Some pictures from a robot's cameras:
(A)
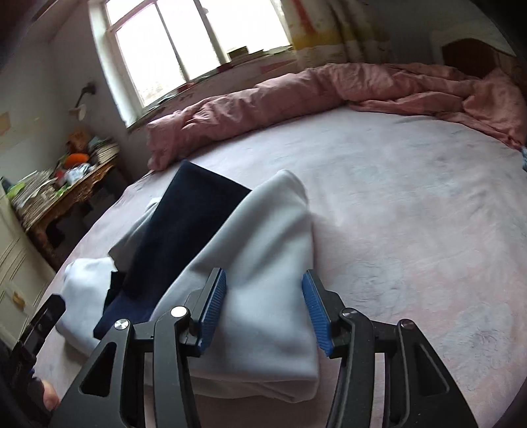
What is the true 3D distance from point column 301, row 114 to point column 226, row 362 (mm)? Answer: 849
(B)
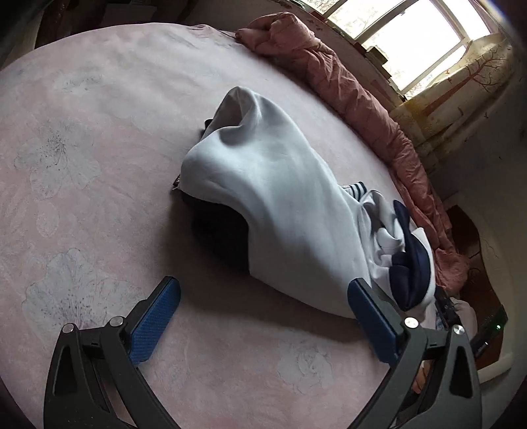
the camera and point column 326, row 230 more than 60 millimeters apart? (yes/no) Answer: yes
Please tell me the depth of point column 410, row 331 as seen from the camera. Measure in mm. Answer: 54
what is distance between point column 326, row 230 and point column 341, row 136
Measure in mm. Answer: 534
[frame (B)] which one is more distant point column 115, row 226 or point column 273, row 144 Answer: point column 273, row 144
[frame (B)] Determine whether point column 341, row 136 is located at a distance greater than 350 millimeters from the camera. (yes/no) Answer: yes
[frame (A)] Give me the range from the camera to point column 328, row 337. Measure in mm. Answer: 70
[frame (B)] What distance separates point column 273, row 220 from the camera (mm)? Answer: 113
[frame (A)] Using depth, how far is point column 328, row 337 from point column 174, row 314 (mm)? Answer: 64
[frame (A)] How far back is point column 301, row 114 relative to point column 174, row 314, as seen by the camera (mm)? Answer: 662
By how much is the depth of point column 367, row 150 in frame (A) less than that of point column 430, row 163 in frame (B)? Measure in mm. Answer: 615
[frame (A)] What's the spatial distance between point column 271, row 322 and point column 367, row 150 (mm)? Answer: 370
